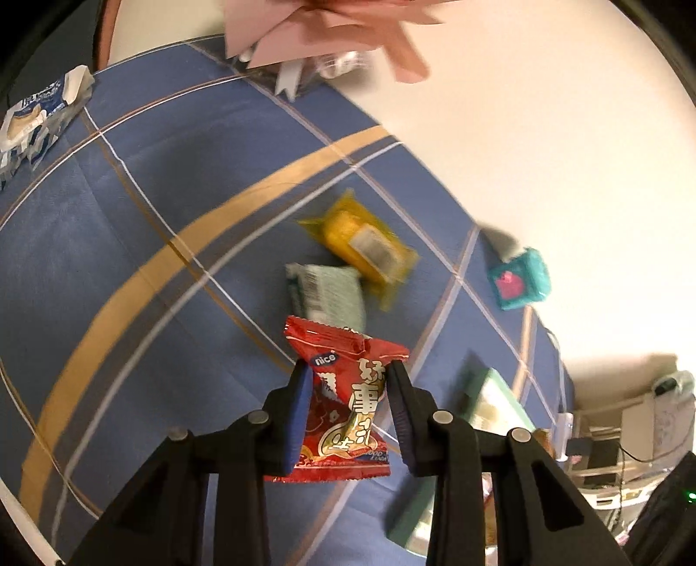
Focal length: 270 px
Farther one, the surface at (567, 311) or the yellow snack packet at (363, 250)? the surface at (567, 311)
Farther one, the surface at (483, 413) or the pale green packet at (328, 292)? the surface at (483, 413)
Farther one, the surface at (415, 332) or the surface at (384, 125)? the surface at (384, 125)
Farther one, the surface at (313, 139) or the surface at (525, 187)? the surface at (525, 187)
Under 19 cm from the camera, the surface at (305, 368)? yes
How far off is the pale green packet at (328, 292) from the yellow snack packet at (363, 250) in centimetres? 4.7 cm
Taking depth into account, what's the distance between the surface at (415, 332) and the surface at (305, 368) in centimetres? 19.2 cm
